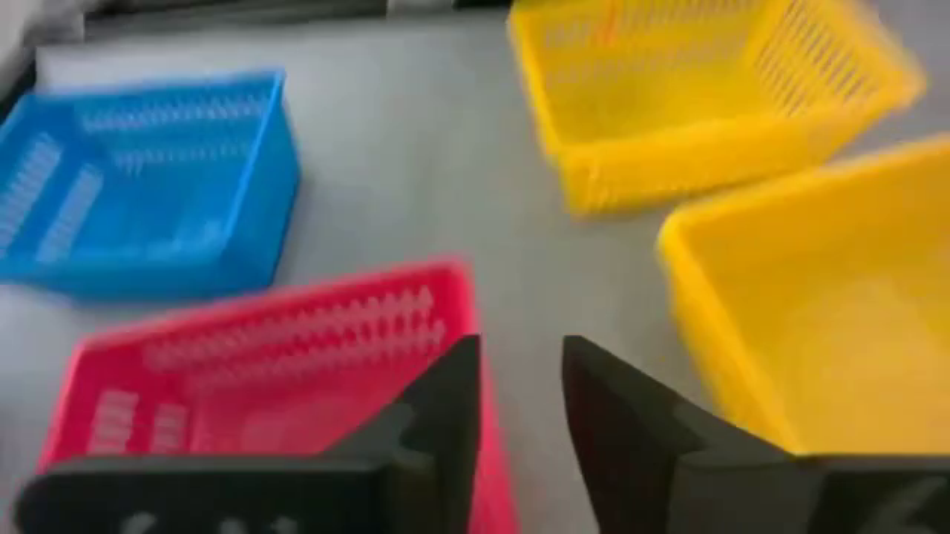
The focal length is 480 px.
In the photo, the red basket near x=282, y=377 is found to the left of the gripper.
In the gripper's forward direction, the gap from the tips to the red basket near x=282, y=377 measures 9.6 centimeters.
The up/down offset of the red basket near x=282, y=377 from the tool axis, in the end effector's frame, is 6.7 centimeters down.
